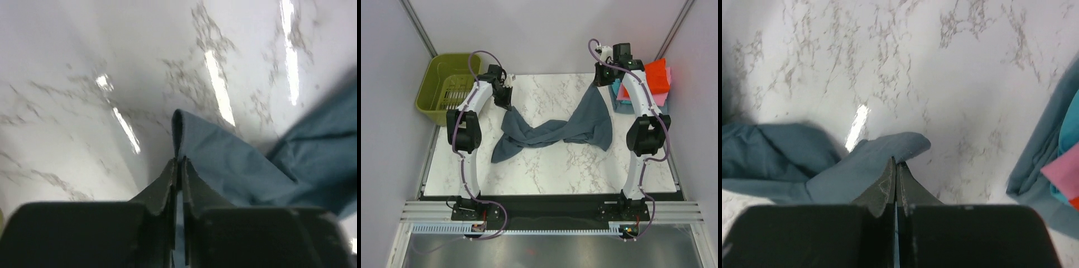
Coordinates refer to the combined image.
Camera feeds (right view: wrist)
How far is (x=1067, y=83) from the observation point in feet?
0.935

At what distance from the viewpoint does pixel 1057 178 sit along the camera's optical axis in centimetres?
24.9

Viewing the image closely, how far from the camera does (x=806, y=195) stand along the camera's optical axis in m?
0.326

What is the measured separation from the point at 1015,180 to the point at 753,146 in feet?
1.400

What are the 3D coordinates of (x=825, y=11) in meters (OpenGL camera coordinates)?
(-0.120, 0.197, -0.349)

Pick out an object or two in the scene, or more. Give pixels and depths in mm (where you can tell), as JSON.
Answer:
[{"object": "desk", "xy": [890, 56], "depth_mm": 335}, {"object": "slate blue-grey t-shirt", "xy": [862, 162]}]

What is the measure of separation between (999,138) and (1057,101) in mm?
87

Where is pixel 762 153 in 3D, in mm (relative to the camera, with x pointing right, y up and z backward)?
(-233, -31, -369)

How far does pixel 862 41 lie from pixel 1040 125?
0.290 m

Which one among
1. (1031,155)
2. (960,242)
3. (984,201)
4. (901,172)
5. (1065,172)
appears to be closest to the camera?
(960,242)

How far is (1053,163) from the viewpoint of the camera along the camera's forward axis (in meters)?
0.254

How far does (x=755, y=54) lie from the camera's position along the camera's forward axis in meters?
0.381

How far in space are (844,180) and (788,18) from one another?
29.0 cm

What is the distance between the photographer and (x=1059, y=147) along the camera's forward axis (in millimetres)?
269

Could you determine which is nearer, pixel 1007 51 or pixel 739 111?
pixel 1007 51

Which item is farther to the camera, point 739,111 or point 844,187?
point 739,111

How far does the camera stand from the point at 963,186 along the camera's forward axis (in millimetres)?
332

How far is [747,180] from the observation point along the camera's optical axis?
349mm
